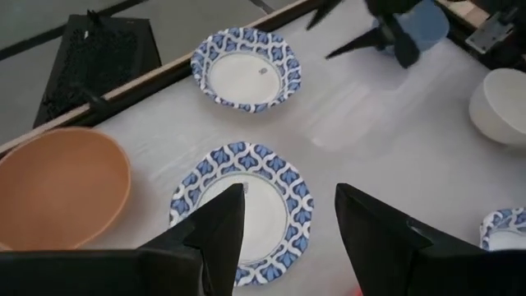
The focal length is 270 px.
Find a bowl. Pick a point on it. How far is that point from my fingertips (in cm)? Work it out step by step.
Where the fingertips would meet: at (290, 196), depth ≈ 11.0 cm
Bowl: at (243, 62), depth ≈ 52.0 cm
Forward = object depth - fingertip depth = 52.0 - 11.0 = 41.0 cm
Right of the fingertips ≈ -5.3 cm
Down from the fingertips ≈ -19.1 cm
Total distance = sqrt(forward^2 + right^2 + down^2) = sqrt(41.0^2 + (-5.3)^2 + (-19.1)^2) = 45.5 cm
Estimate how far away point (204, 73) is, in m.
0.465
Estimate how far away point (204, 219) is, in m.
0.074
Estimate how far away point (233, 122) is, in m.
0.458
